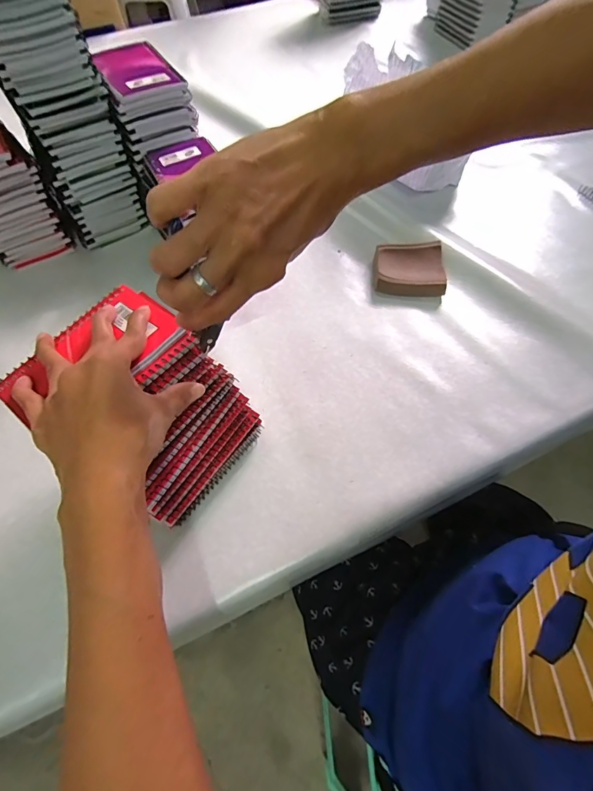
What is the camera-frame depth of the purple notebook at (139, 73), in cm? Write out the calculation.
Opposite edges: (93, 54), (186, 85)
True size across the view ~ 12.5 cm
Size in pixels = sqrt((186 - 93)**2 + (85 - 54)**2) = 98 px
Focal length ~ 390 px
Distance from the camera = focal length * true size / size in pixels = 390 * 12.5 / 98 = 49.7 cm
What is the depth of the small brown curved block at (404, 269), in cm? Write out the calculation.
Opposite edges: (371, 271), (445, 271)
True size across the view ~ 9.9 cm
Size in pixels = 445 - 371 = 74 px
Distance from the camera = focal length * true size / size in pixels = 390 * 9.9 / 74 = 52.2 cm
